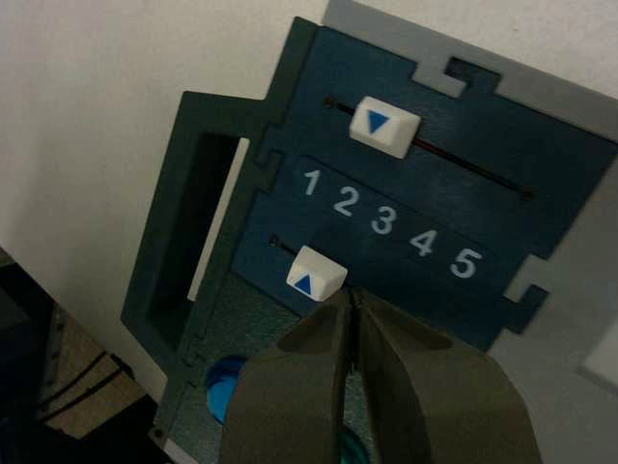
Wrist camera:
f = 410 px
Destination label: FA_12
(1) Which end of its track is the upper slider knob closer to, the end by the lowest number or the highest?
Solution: The lowest-number end
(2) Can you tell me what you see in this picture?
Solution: I see a dark blue and green panel with two white slider knobs, a row of numbers from 1 to 5, a handle-like frame on one side and round buttons partly hidden by my gripper.
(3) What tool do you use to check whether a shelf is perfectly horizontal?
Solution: A spirit level
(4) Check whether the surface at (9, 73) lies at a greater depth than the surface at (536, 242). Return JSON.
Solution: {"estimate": true}
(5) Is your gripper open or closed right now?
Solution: My gripper is closed.
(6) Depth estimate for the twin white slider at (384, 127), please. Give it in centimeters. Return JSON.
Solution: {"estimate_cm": 12.0}
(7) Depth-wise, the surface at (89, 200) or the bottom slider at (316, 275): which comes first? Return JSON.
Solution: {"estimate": "bottom slider at (316, 275)"}
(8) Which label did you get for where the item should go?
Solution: The item should go to FA_12.
